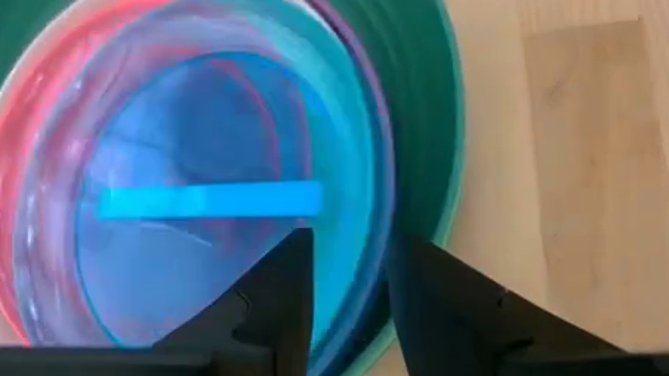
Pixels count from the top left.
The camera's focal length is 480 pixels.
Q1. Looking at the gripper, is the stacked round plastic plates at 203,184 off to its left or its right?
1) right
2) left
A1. 2)

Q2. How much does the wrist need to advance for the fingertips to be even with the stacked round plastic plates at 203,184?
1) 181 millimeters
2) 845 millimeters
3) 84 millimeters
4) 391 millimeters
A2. 3)

